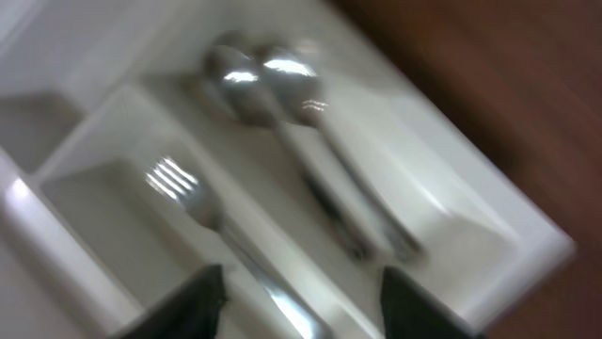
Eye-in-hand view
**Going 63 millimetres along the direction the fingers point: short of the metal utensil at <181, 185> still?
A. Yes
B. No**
A.

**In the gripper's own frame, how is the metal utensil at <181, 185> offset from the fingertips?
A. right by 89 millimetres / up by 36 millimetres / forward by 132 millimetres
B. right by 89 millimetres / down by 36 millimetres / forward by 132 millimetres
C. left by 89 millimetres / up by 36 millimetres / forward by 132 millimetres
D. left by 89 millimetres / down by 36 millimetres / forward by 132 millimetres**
D.

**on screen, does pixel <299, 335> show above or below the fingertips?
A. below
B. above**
A.

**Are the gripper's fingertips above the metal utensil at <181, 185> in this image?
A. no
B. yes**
A.

